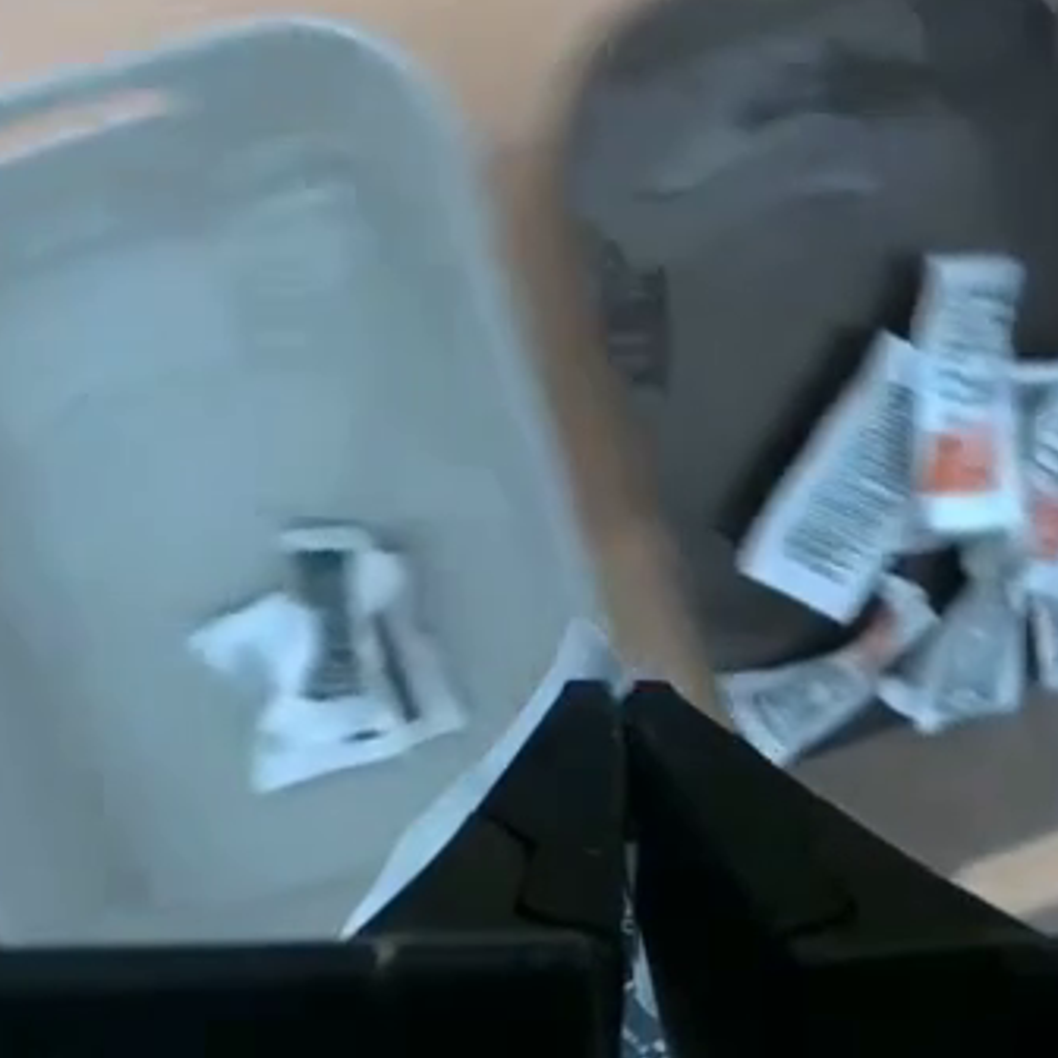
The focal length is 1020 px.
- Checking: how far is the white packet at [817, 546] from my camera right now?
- 0.239 m.
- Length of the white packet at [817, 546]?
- Best guess, 0.054 m.
